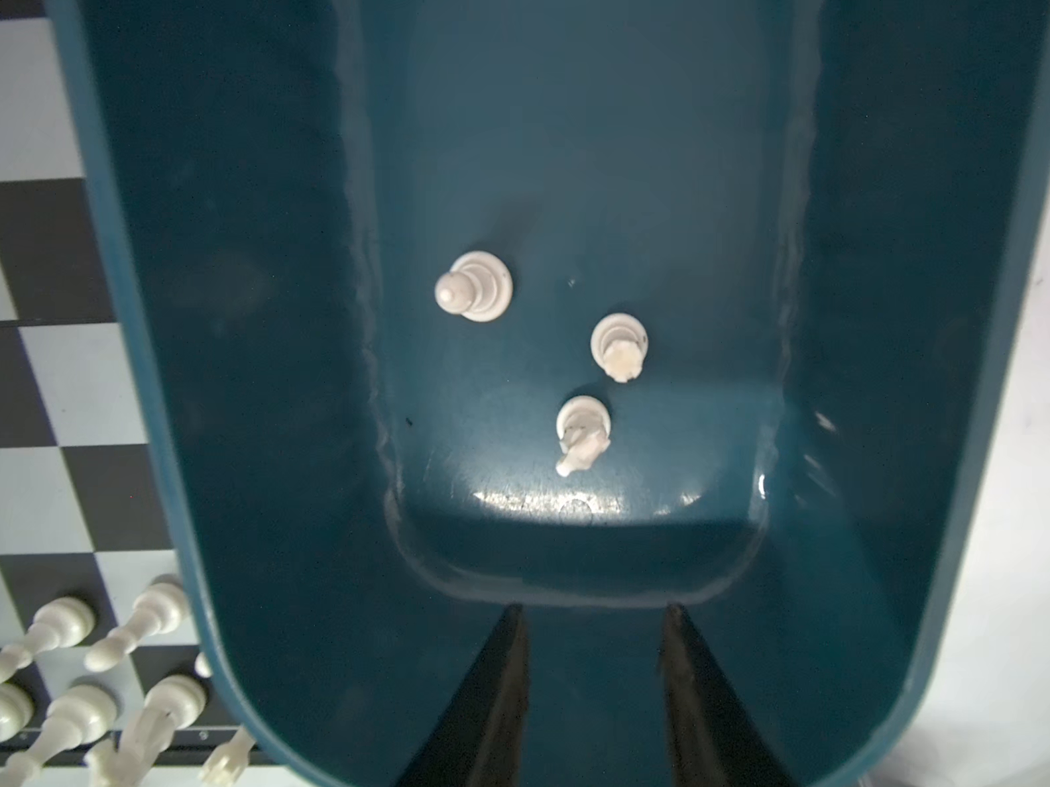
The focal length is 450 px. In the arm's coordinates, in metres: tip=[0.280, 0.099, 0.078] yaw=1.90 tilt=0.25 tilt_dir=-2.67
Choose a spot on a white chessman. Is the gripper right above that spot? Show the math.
White chessman: pixel (118, 766)
Spot straight below the gripper: (592, 485)
Gap right in the image ≈ -0.145 m
Gap up in the image ≈ -0.071 m
Image right, in the arm's axes = (cos(yaw), sin(yaw)) = (cos(1.90), sin(1.90)) = (-0.323, 0.946)
Image up, in the arm's axes = (-sin(yaw), cos(yaw)) = (-0.946, -0.323)
Move = gap right · image right + gap up · image up = -0.145 · (-0.323, 0.946) + (-0.071) · (-0.946, -0.323) = (0.114, -0.114) m
Target = tip + move = (0.280, 0.099) + (0.114, -0.114) = (0.394, -0.015) m
Length of the move = √(0.114² + (-0.114)²) = 0.161 m
Lined up (within 0.02 m)? 0.161 ≥ 0.02, so no
